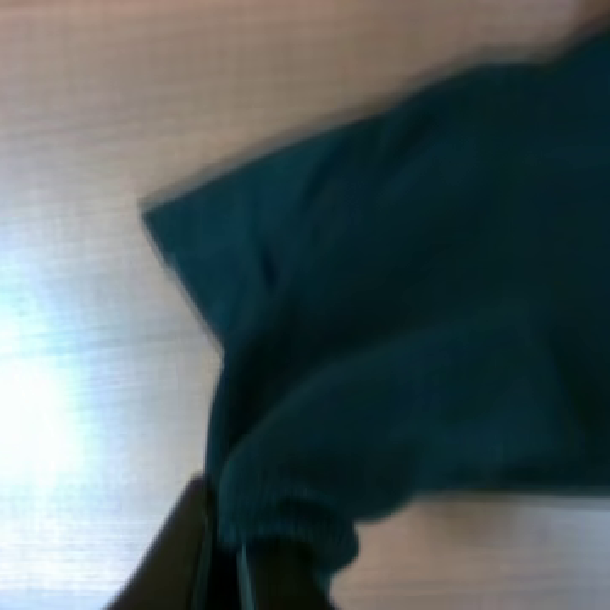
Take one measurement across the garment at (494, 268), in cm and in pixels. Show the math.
Actual size: about 25.1 cm
Edge pixels: (450, 78), (546, 492)
Size in pixels = sqrt((546 - 450)^2 + (492 - 78)^2) = 425 px
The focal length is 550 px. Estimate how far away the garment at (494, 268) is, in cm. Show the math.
Depth = focal length * actual size / size in pixels = 550 * 25.1 / 425 = 32.5 cm
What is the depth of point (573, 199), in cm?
31.7
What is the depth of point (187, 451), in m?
0.323
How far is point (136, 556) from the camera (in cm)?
31.8
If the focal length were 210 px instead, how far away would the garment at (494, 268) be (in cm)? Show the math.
Depth = focal length * actual size / size in pixels = 210 * 25.1 / 425 = 12.4 cm
